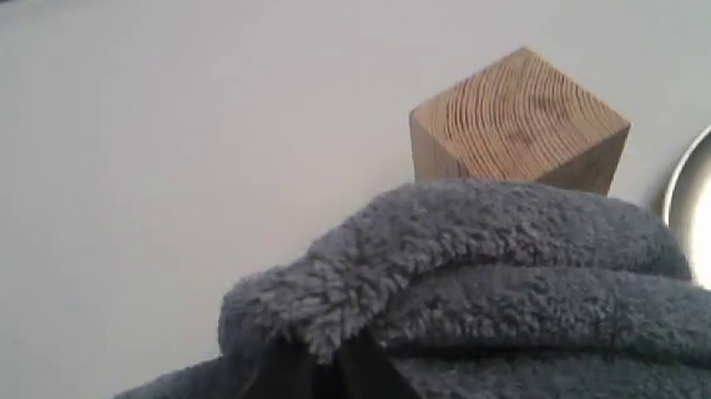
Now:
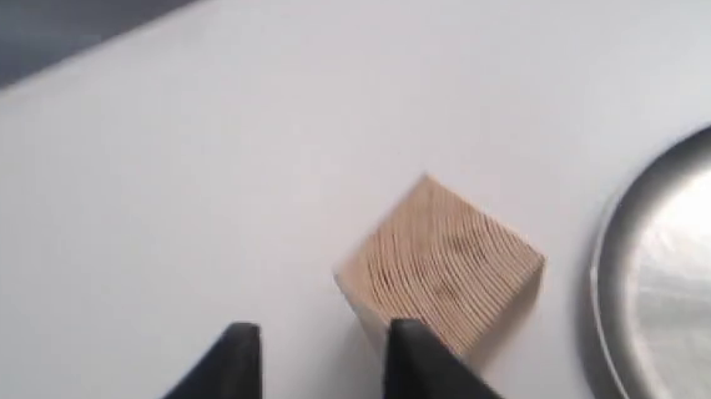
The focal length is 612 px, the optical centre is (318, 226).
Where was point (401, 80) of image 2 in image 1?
[512, 6]
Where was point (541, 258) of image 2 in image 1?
[628, 125]
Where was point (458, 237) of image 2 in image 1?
[544, 97]
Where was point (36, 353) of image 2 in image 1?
[108, 182]
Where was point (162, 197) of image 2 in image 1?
[256, 74]
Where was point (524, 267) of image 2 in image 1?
[606, 128]
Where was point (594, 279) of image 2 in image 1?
[673, 192]
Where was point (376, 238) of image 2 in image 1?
[460, 87]
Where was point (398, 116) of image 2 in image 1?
[502, 36]
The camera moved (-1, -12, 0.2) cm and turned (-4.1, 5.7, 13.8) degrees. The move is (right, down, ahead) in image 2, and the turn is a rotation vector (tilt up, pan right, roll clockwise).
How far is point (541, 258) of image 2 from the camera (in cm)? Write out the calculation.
In image 1: (628, 125)
Lens distortion: small
With the camera's turn undone = (628, 125) rotated by (4.1, -5.7, -13.8) degrees = (523, 22)
Disparity in y = 22 - 258 = -236 px
Pixels from centre = 22 - 226 = -204 px
Depth = (focal length * move down - pixels from centre * move ahead) / disparity = (612 * (-12) - (-204) * 0.2) / (-236) = (-7344 - (-40.8)) / (-236) = -7303.2 / (-236) = 30.9 cm
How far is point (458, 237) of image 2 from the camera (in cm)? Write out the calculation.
In image 1: (544, 97)
Lens distortion: small
With the camera's turn undone = (544, 97) rotated by (4.1, -5.7, -13.8) degrees = (440, 12)
Disparity in y = 12 - 237 = -225 px
Pixels from centre = 12 - 226 = -214 px
Depth = (focal length * move down - pixels from centre * move ahead) / disparity = (612 * (-12) - (-214) * 0.2) / (-225) = (-7344 - (-42.8)) / (-225) = -7301.2 / (-225) = 32.4 cm
